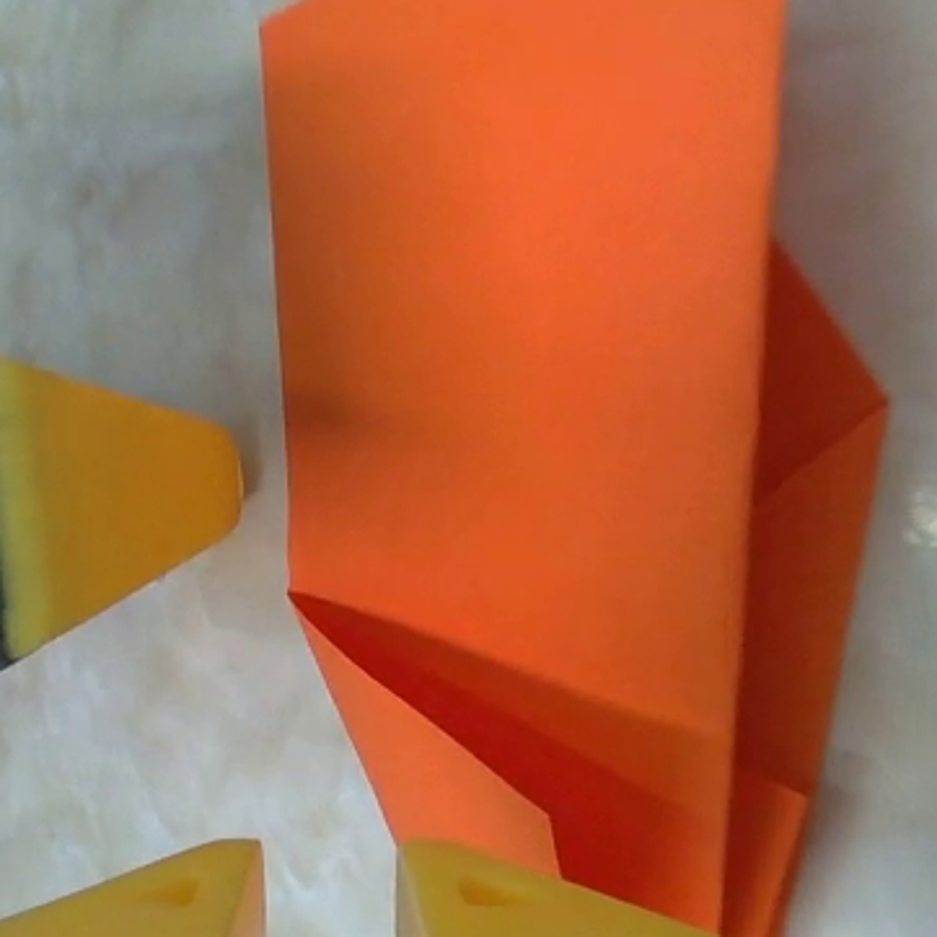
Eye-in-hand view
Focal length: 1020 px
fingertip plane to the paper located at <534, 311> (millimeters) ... 68
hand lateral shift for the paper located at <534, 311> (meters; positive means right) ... +0.03
